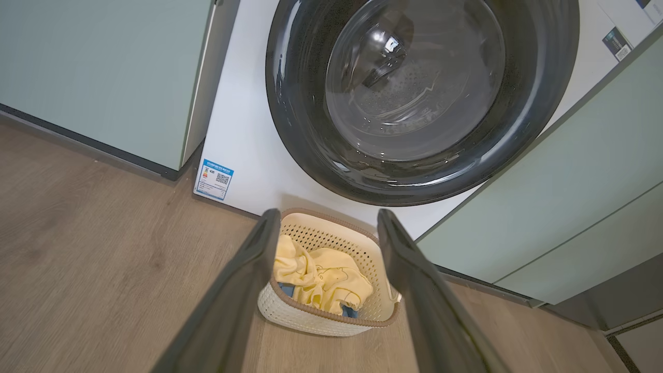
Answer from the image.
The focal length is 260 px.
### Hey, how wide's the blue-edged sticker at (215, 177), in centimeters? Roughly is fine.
Approx. 7 centimetres.

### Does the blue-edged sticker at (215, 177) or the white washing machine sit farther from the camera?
The blue-edged sticker.

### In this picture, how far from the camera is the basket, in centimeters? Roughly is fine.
Approx. 63 centimetres.

